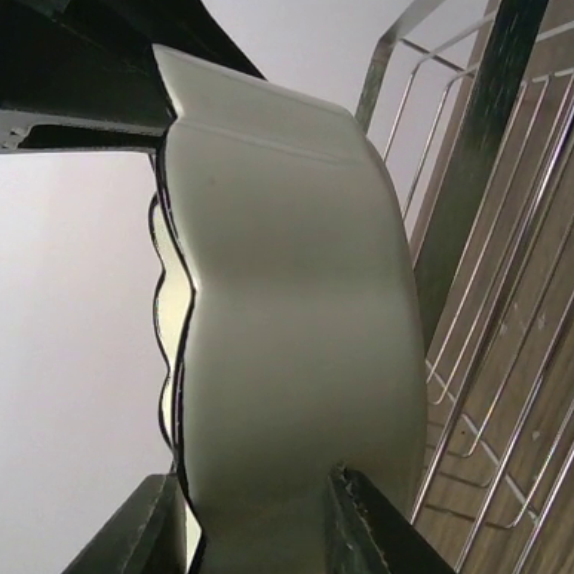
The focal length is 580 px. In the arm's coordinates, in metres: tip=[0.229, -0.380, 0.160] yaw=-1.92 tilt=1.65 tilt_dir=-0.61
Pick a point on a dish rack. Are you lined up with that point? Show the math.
Dish rack: at (545, 297)
Where the gripper would land if lowered vertically: (284, 514)
Error right in the image: about 0.046 m
Error up in the image: about 0.232 m
Image right, in the arm's axes = (cos(yaw), sin(yaw)) = (cos(-1.92), sin(-1.92)) = (-0.342, -0.940)
Image up, in the arm's axes = (-sin(yaw), cos(yaw)) = (0.940, -0.342)
Move = error right * image right + error up * image up = 0.046 * (-0.342, -0.940) + 0.232 * (0.940, -0.342) = (0.202, -0.123) m
New position = tip + move = (0.229, -0.380) + (0.202, -0.123) = (0.431, -0.503) m
Length of the move = sqrt(0.202^2 + (-0.123)^2) = 0.237 m
Lined up (within 0.02 m)? 0.237 >= 0.02, so no
